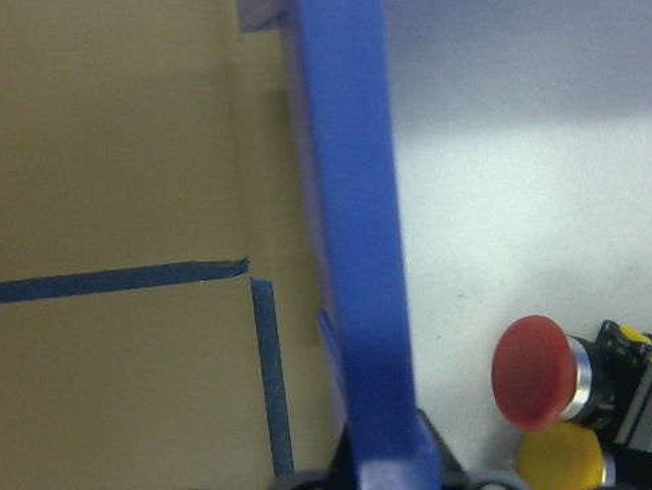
The point at (27,361) sits 29cm from the camera.
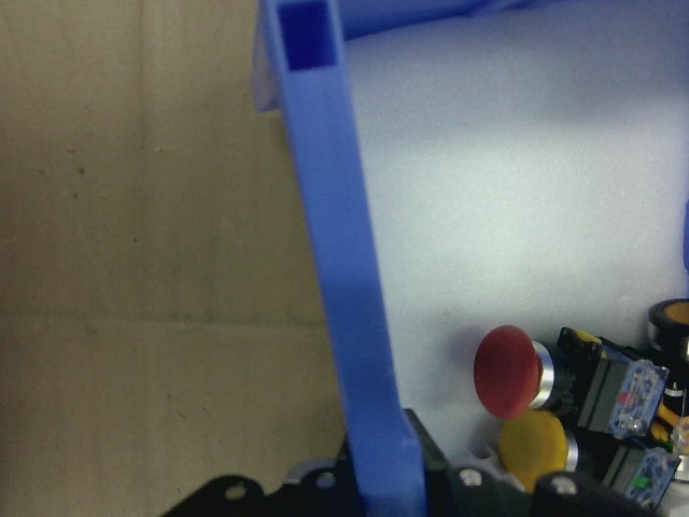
The point at (649,218) sits 26cm from the camera.
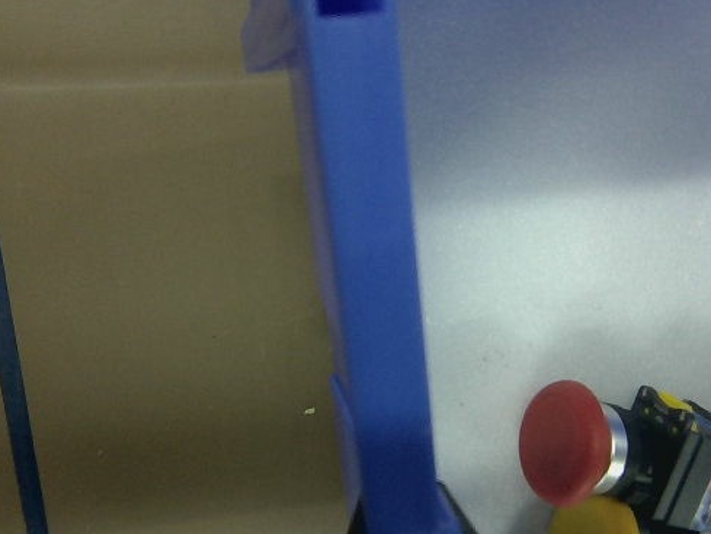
The point at (576,479) sits 26cm from the camera.
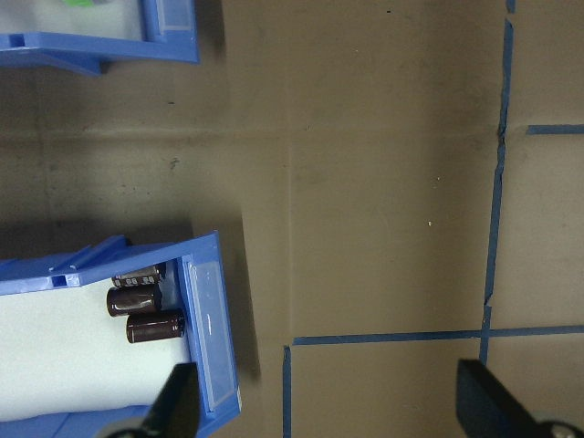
The point at (361,140) sits 45cm from the camera.
